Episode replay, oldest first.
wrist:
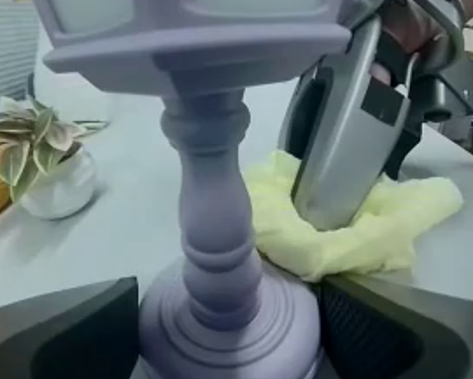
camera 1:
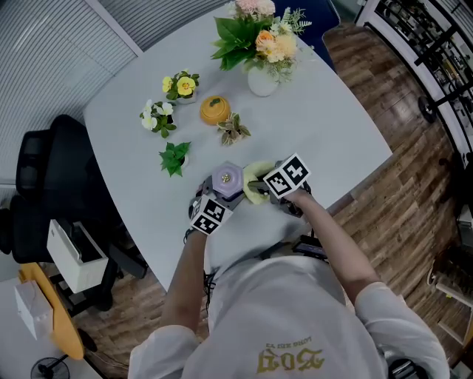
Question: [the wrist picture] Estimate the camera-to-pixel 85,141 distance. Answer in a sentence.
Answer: The estimated depth of pixel 85,141 from the camera is 296 millimeters.

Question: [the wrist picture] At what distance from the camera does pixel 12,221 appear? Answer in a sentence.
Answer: The estimated depth of pixel 12,221 from the camera is 167 millimeters.

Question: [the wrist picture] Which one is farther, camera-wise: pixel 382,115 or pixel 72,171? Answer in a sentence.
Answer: Of the two, pixel 382,115 and pixel 72,171, the farther is pixel 72,171.

